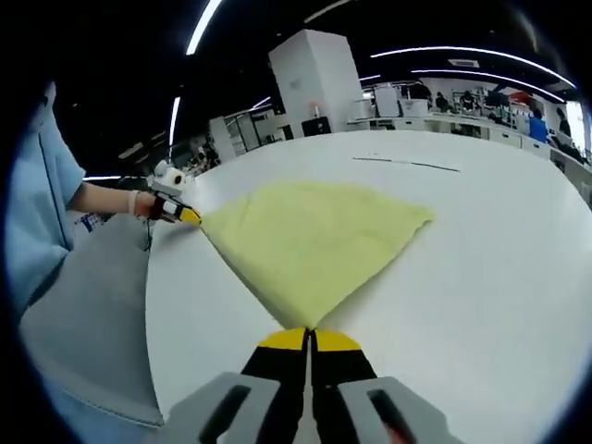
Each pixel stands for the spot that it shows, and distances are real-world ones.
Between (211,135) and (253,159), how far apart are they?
17.226ft

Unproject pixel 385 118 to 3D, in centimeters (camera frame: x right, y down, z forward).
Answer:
(94.5, -140.9, 188.6)

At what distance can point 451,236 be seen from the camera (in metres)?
0.166

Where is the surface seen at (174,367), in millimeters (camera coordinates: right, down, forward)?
(-119, 118, 117)

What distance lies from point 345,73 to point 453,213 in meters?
3.267

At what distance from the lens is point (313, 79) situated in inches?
84.05

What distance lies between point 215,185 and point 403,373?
80.3cm

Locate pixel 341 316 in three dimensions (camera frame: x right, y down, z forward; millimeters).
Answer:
(27, 59, 135)

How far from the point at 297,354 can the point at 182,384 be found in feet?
0.402

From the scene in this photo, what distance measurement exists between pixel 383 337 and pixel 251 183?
1.709 feet

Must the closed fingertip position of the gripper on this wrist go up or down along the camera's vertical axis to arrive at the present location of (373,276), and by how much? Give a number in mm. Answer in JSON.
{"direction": "up", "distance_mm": 22}

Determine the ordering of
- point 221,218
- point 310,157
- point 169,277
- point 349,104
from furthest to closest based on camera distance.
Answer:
point 349,104, point 310,157, point 221,218, point 169,277

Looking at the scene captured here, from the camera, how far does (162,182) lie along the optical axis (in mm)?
351

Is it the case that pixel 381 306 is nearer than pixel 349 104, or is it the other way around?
pixel 381 306

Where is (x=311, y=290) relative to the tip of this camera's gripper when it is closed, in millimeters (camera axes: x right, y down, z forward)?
(-7, -13, 23)

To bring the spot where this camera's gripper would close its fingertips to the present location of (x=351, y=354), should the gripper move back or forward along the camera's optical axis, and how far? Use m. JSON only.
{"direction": "back", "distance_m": 0.051}

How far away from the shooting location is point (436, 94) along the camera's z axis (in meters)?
3.301

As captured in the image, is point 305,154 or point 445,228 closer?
point 445,228

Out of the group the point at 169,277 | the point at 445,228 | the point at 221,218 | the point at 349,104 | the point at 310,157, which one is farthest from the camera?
the point at 349,104

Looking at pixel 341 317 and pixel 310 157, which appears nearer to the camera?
pixel 341 317

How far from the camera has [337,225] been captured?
0.220 m

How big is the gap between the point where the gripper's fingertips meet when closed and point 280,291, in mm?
48

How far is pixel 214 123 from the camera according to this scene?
15.393ft

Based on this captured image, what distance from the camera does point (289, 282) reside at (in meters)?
0.166

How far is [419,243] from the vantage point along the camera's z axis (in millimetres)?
173

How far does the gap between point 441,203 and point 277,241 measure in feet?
0.738

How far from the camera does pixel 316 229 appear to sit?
0.726 ft
